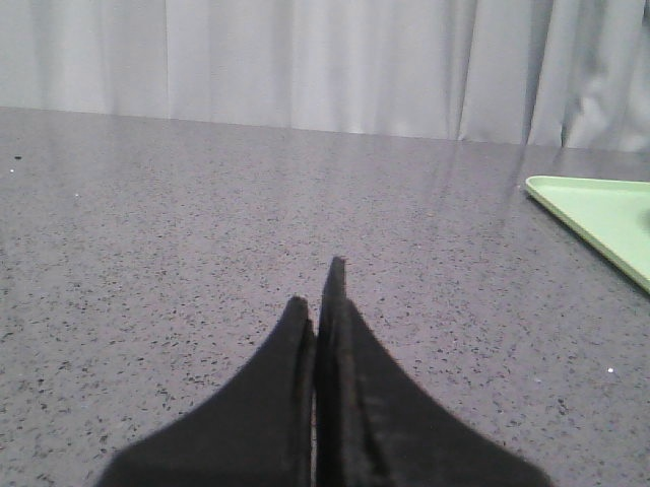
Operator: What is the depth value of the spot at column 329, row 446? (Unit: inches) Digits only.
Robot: 3.3
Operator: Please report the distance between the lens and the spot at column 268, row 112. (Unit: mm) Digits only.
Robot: 752
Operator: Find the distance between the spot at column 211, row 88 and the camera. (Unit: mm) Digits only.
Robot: 736
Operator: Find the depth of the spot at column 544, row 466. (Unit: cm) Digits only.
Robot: 20.1
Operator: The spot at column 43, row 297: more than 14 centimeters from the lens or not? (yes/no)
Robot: yes
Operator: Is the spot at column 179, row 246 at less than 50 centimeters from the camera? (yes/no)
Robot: yes
